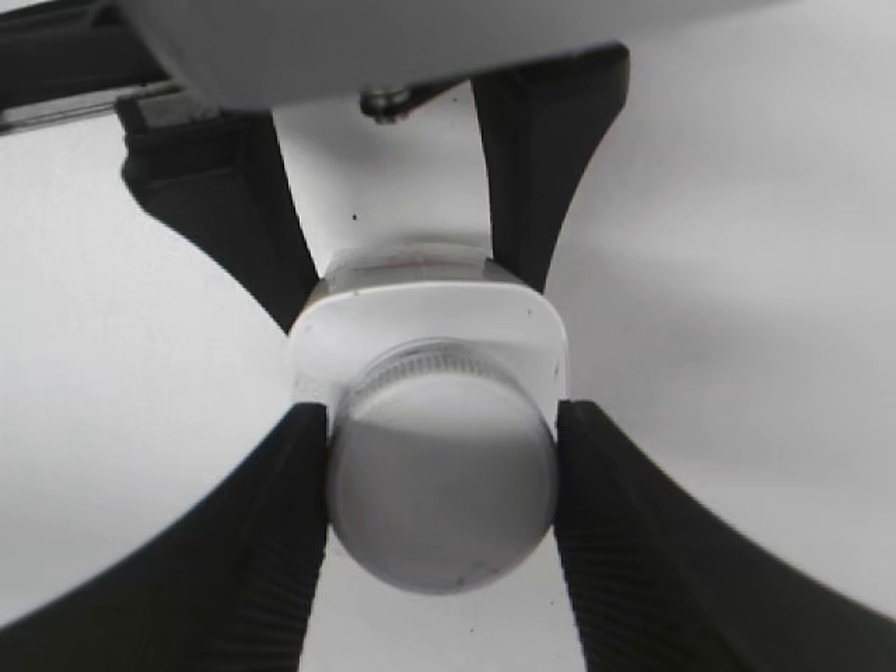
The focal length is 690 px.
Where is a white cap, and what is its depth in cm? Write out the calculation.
Position in the image: (443, 489)
Edge pixels: (442, 343), (442, 592)
Size in the image = 592 - 343 = 249 px
Actual size ≈ 4.0 cm
Distance = focal length × actual size / size in the image = 690 × 4.0 / 249 = 11.1 cm
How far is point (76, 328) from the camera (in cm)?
23.1
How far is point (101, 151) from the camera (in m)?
0.22
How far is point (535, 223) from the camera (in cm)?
15.4
